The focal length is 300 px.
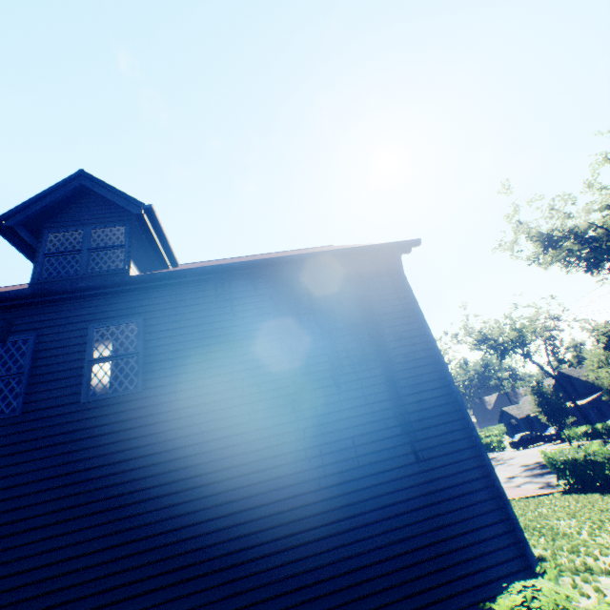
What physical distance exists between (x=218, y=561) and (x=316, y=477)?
6.22 ft

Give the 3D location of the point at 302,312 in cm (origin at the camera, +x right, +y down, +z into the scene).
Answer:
(-5, 16, 687)

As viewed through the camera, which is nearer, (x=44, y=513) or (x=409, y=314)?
(x=44, y=513)

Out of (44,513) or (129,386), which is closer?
(44,513)

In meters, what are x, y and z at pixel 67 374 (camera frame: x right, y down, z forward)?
(-4.51, 1.31, 5.79)

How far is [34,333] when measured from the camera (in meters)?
6.06

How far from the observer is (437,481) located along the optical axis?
17.8 feet

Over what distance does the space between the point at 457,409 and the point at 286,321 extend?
12.9 ft

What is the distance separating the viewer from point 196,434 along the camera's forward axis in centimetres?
548

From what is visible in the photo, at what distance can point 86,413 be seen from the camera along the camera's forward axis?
549 centimetres

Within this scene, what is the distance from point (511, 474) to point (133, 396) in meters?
28.6

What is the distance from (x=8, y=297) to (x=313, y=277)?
20.4ft

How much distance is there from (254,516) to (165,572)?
56.6 inches

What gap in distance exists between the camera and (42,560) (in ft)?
14.7

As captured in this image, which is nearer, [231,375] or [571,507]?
[231,375]

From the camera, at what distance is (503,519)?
17.2 feet

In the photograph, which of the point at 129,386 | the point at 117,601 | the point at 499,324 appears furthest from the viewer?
the point at 499,324

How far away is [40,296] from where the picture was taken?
618 centimetres

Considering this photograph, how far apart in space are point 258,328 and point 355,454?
10.2ft

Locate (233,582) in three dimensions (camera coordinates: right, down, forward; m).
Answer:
(-1.06, 4.14, 4.54)

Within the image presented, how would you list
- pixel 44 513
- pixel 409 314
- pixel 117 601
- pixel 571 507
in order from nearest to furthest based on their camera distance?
pixel 117 601, pixel 44 513, pixel 409 314, pixel 571 507

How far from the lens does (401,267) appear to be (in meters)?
7.48

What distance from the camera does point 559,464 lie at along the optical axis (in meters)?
15.6
